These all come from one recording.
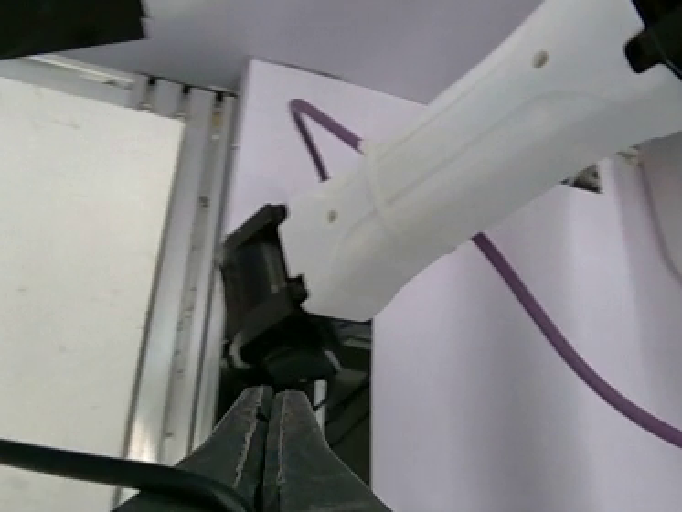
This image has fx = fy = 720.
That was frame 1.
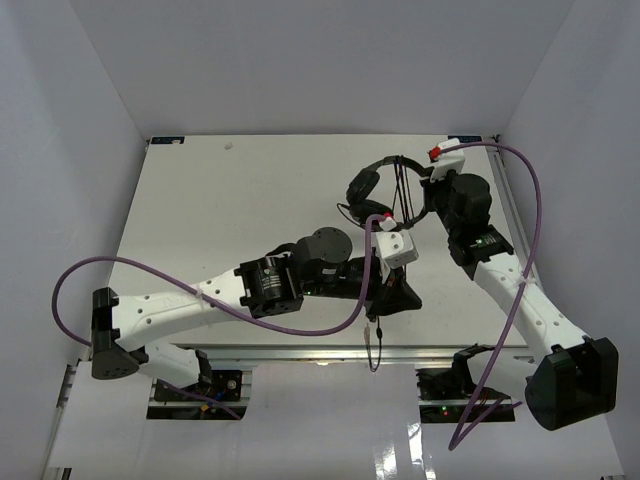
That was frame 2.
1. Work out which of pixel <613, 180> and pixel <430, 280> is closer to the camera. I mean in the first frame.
Pixel <430, 280>.
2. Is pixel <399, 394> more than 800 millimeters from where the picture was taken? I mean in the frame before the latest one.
Nope.
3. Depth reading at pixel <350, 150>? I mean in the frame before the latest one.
~641 millimeters.
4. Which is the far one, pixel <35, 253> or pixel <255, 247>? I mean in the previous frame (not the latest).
Pixel <35, 253>.
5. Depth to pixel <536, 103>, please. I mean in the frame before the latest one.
~285 millimeters.
